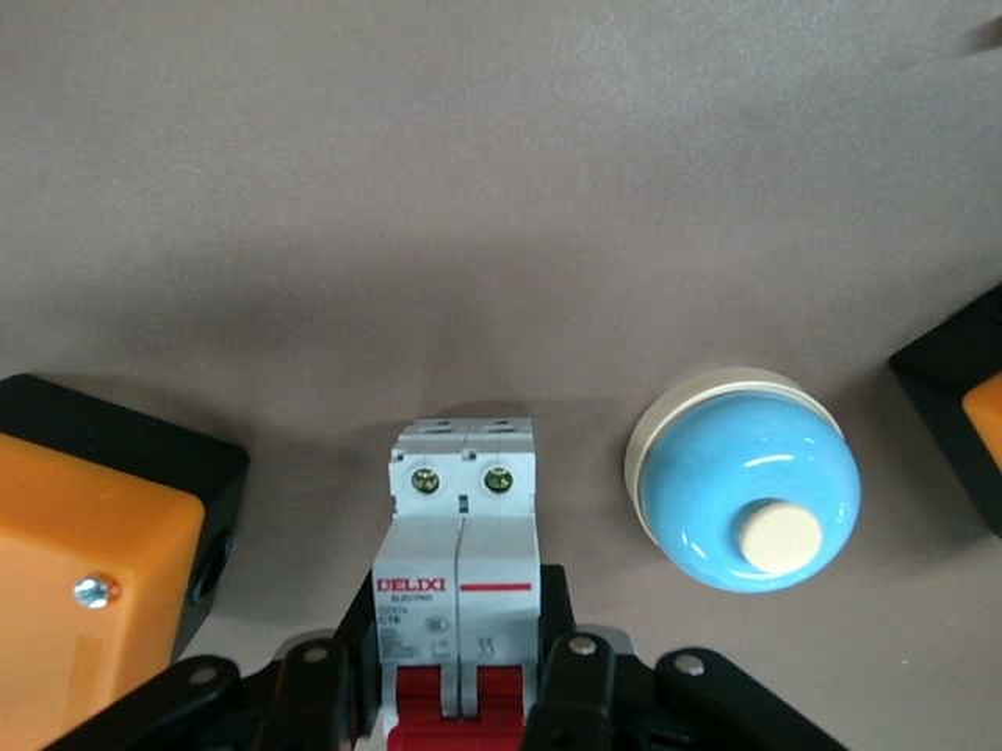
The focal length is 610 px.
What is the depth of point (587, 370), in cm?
18.2
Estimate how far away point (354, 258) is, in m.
0.17
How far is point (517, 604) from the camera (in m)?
0.13
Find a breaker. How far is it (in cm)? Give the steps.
Position in the image: (457, 562)
Edges: (373, 576), (539, 576)
Apparent size = 539 - 373 = 166 px
Actual size ≈ 3.6 cm
Depth = focal length * actual size / apparent size = 610 * 3.6 / 166 = 13.2 cm
